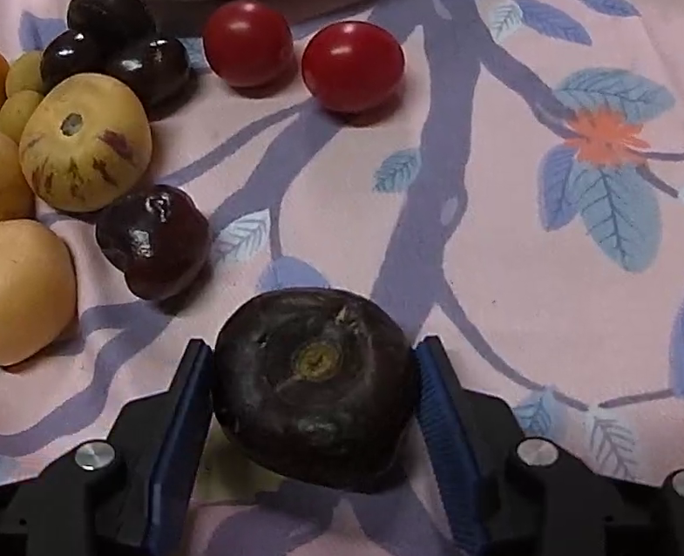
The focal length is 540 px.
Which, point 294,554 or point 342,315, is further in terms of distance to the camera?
point 342,315

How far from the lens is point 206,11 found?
0.21 metres

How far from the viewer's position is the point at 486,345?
0.421 feet

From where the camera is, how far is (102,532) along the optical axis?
0.213ft

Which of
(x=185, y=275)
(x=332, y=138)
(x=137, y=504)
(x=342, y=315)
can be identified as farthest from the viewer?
(x=332, y=138)

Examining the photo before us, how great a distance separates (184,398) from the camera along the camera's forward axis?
0.314 ft

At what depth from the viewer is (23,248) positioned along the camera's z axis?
0.13 metres

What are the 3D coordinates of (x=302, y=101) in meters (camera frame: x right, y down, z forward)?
(-0.013, -0.060, 0.176)

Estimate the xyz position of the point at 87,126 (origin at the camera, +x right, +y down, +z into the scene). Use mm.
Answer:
(-78, -45, 146)

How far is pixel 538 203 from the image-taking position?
0.469ft

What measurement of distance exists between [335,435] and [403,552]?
0.03m

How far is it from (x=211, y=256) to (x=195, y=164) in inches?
1.43

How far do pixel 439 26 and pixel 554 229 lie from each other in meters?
0.10

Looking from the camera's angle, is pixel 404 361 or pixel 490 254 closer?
pixel 404 361

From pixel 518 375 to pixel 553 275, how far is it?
29 mm

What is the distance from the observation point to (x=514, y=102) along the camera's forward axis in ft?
0.53

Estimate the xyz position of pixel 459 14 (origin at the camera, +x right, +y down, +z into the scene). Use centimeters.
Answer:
(4.7, -10.1, 18.6)

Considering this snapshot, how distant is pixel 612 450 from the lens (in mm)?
108

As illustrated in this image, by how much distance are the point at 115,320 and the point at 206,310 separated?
0.090 feet

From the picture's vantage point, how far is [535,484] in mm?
73

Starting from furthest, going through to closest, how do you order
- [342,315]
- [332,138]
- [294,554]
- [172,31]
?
1. [172,31]
2. [332,138]
3. [342,315]
4. [294,554]
